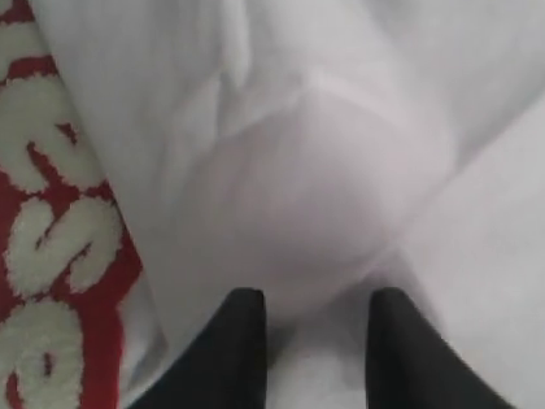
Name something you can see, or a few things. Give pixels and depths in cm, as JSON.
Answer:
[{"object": "lettering", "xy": [38, 248], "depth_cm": 21.3}, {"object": "T-shirt", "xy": [421, 66], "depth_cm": 15.8}]

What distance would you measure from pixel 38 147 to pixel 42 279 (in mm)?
42

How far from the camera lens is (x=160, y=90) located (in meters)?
0.180

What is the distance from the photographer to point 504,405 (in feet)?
0.261

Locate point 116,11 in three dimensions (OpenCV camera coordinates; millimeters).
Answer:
(-46, -57, 189)

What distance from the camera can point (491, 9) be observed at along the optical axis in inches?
5.97

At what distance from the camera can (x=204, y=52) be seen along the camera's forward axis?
6.73 inches

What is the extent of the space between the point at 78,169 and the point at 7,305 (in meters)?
0.050

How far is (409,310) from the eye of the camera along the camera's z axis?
10.6 cm

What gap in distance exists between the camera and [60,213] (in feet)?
0.692

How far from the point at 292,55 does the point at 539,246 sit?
0.076 meters

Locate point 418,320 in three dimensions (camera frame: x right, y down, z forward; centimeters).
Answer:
(2.3, 1.8, 10.3)

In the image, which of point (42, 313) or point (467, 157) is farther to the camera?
point (42, 313)

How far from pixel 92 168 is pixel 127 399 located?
0.069m

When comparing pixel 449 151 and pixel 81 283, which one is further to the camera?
pixel 81 283

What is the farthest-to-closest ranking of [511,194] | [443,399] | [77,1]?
[77,1]
[511,194]
[443,399]

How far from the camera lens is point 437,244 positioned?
6.06 inches

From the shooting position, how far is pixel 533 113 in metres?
0.148
